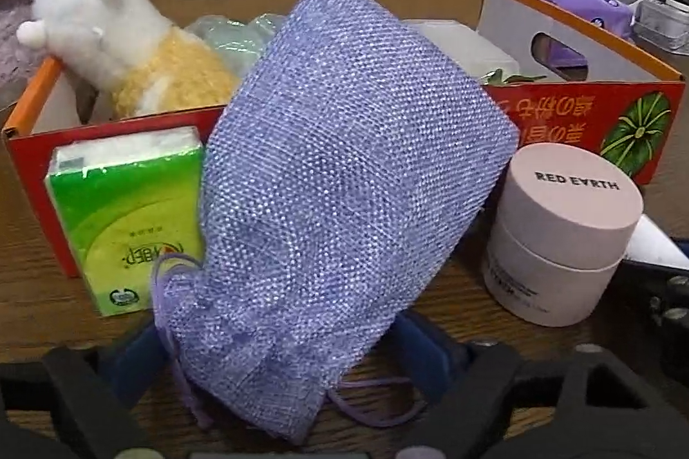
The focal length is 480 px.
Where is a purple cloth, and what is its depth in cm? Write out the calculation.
Location: (357, 153)
Edges: (209, 139), (422, 289)
Size in pixels = √((422 - 209)² + (289 - 139)²) = 261 px
Real size ≈ 8.1 cm
Depth = focal length × real size / size in pixels = 480 × 8.1 / 261 = 14.9 cm
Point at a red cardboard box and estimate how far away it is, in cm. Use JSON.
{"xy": [607, 98], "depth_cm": 18.3}
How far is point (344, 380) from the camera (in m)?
0.151
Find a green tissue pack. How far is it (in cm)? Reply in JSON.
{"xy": [124, 196], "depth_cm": 14.2}
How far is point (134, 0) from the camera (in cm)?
20.8
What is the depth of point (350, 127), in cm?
13.8
